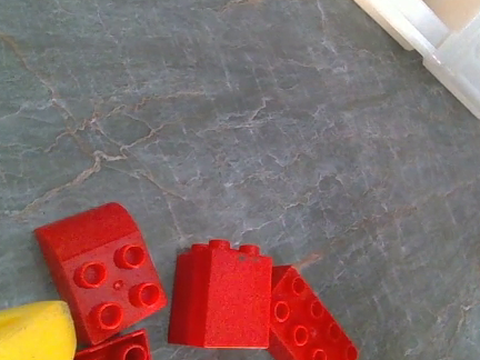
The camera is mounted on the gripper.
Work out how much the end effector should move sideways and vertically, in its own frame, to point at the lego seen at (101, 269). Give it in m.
0.066 m left / 0.033 m down

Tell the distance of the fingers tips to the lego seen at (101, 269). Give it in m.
0.093 m

